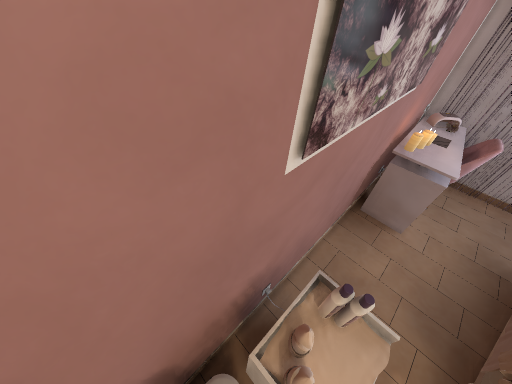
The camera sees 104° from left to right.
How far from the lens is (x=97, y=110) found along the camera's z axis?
0.226 metres

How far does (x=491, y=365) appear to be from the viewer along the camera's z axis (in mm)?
1075

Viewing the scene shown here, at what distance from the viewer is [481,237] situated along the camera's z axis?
222.3 centimetres

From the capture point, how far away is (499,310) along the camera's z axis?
1.691 metres

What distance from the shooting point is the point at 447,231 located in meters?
2.258

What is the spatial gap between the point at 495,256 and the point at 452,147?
47.76 inches

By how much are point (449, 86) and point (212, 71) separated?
333.9 centimetres

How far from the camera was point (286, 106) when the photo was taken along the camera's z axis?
46.8 cm

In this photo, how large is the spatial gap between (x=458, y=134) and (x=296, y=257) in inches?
89.83

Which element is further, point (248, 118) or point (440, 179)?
point (440, 179)

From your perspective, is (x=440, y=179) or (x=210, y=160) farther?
(x=440, y=179)

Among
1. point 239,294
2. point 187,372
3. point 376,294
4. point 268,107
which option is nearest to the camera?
point 268,107

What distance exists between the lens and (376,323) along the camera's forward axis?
0.890 metres

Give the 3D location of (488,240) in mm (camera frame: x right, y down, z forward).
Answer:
(2538, 529, 2199)

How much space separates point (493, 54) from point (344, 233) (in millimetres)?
2297

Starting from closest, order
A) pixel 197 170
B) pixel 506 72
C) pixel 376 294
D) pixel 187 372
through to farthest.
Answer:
pixel 197 170, pixel 187 372, pixel 376 294, pixel 506 72

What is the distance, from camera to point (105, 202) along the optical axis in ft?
0.945

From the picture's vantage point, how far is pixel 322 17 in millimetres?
398

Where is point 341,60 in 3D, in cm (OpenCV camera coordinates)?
(20.6, -31.6, 48.5)

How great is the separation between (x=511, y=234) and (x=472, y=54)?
2.038m

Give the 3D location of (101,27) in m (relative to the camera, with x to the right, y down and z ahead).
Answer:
(-0.149, -0.159, 0.194)

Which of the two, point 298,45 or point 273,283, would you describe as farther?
point 273,283

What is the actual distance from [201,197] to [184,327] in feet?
1.985
